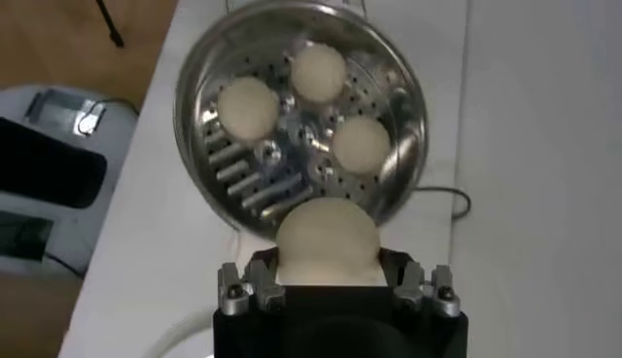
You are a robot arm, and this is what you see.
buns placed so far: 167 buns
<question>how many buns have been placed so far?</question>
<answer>167 buns</answer>
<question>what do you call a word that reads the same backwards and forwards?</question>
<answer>a palindrome</answer>
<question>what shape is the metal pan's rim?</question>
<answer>round, like a circle</answer>
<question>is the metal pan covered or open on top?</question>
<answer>it's open on top, so you can see right into it.</answer>
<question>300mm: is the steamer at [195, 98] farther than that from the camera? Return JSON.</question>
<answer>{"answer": true}</answer>
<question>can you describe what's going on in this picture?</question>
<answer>a black gripper is holding a pale, bun-like item over a white table. in front of it is a shiny metal pan with holes in it, with more of the same pale items inside. there's a wooden-looking floor and some dark equipment off to the left.</answer>
